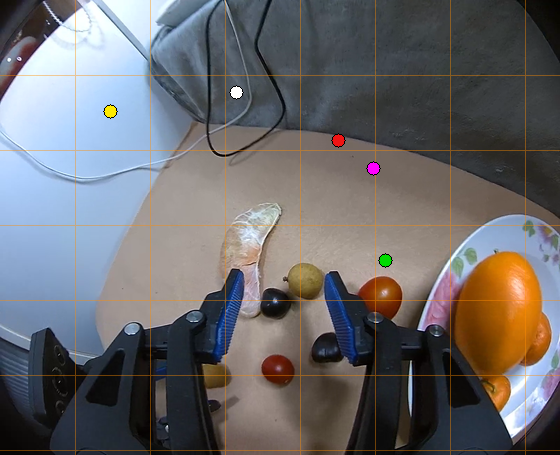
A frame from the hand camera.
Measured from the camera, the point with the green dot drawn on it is 14.7 centimeters away.
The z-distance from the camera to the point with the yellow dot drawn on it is 23.3 centimeters.
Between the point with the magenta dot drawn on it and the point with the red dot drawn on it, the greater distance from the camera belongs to the point with the red dot drawn on it.
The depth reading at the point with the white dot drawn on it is 24.1 centimeters.
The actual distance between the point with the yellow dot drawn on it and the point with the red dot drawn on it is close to 35.0 centimeters.
